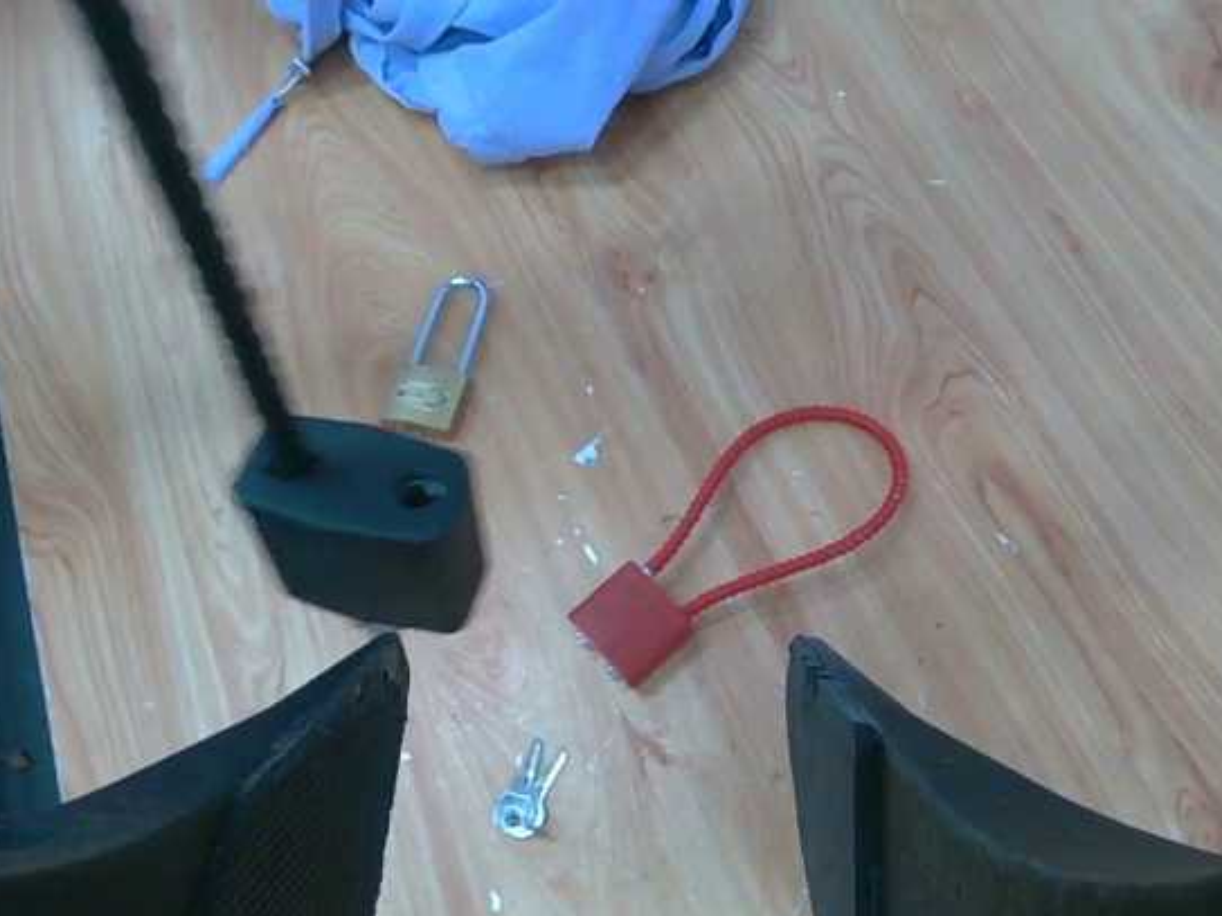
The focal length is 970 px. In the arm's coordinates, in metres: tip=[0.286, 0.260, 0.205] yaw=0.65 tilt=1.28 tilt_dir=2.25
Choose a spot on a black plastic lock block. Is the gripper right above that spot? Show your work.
Black plastic lock block: at (365, 523)
Going straight down, the gripper lands at: (661, 820)
Gap right in the picture ≈ -0.030 m
Gap up in the picture ≈ 0.012 m
Picture right, in the arm's axes = (cos(yaw), sin(yaw)) = (cos(0.65), sin(0.65)) = (0.796, 0.605)
Picture up, in the arm's axes = (-sin(yaw), cos(yaw)) = (-0.605, 0.796)
Move = gap right × picture right + gap up × picture up = -0.030 × (0.796, 0.605) + 0.012 × (-0.605, 0.796) = (-0.031, -0.009) m
New position = tip + move = (0.286, 0.260) + (-0.031, -0.009) = (0.255, 0.251) m
Length of the move = √((-0.031)² + (-0.009)²) = 0.032 m
Lined up (within 0.02 m)? 0.032 ≥ 0.02, so no
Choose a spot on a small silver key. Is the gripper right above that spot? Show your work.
Small silver key: at (525, 800)
Going straight down, the gripper lands at: (661, 820)
Gap right in the picture ≈ -0.047 m
Gap up in the picture ≈ 0.007 m
Picture right, in the arm's axes = (cos(yaw), sin(yaw)) = (cos(0.65), sin(0.65)) = (0.796, 0.605)
Picture up, in the arm's axes = (-sin(yaw), cos(yaw)) = (-0.605, 0.796)
Move = gap right × picture right + gap up × picture up = -0.047 × (0.796, 0.605) + 0.007 × (-0.605, 0.796) = (-0.042, -0.023) m
New position = tip + move = (0.286, 0.260) + (-0.042, -0.023) = (0.244, 0.237) m
Length of the move = √((-0.042)² + (-0.023)²) = 0.048 m
Lined up (within 0.02 m)? 0.048 ≥ 0.02, so no
